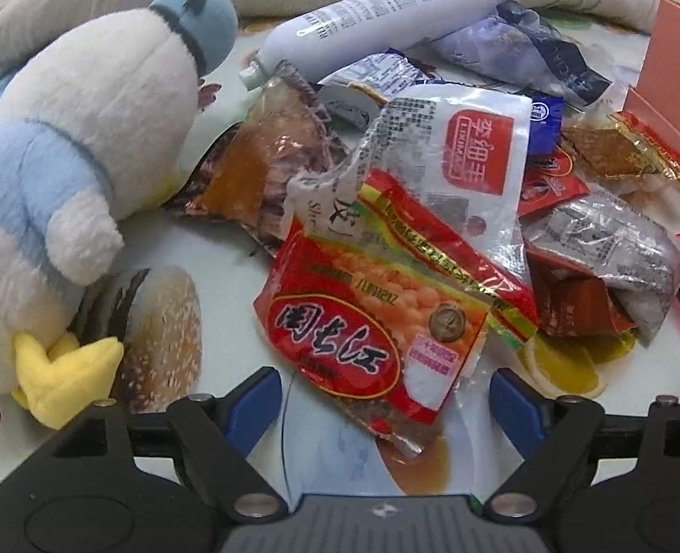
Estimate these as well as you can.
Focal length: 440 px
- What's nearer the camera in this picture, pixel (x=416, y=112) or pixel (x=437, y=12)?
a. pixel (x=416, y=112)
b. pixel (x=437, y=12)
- a
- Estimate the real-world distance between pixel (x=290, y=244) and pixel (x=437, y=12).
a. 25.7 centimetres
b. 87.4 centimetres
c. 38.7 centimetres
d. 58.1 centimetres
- a
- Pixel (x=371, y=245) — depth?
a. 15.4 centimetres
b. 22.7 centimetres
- a
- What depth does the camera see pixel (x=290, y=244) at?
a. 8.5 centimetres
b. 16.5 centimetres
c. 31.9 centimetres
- b
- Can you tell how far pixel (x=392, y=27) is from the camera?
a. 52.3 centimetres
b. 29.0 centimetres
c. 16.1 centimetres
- b
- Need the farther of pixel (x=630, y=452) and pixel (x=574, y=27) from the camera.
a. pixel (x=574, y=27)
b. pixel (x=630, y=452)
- a
